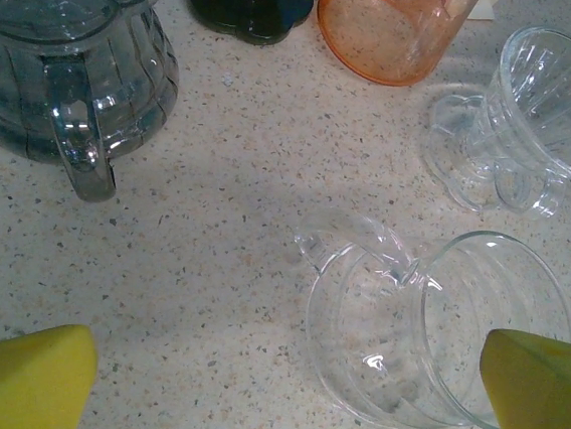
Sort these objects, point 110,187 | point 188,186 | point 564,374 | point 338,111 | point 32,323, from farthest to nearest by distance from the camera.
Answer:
point 338,111
point 188,186
point 32,323
point 110,187
point 564,374

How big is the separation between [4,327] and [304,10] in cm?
26.7

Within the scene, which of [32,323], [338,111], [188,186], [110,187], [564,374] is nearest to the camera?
[564,374]

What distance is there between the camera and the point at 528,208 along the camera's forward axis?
1.012 feet

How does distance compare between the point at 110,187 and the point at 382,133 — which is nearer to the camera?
the point at 110,187

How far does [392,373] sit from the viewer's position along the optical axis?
0.24m

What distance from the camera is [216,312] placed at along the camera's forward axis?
215mm

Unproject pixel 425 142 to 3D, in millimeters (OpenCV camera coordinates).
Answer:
(106, -54, 295)

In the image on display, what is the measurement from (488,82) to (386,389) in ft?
0.87

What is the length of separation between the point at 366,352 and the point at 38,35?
0.22m

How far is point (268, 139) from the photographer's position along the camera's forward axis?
0.25 meters

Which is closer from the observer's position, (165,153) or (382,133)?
(165,153)

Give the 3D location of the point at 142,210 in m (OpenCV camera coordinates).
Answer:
(-0.080, -0.002, 0.218)

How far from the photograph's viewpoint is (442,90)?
315mm

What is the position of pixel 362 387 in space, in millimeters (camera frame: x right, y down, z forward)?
(45, 100, 229)

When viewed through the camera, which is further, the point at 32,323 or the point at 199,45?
the point at 199,45

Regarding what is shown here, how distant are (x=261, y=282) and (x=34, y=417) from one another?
6.22 inches

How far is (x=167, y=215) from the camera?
0.22 m

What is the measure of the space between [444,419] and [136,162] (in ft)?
0.78

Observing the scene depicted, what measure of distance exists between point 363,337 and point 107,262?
0.15 m

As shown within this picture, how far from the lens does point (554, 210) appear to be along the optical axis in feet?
1.04

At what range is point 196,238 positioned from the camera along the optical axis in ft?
0.73

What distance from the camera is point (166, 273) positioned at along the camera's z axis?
0.21m
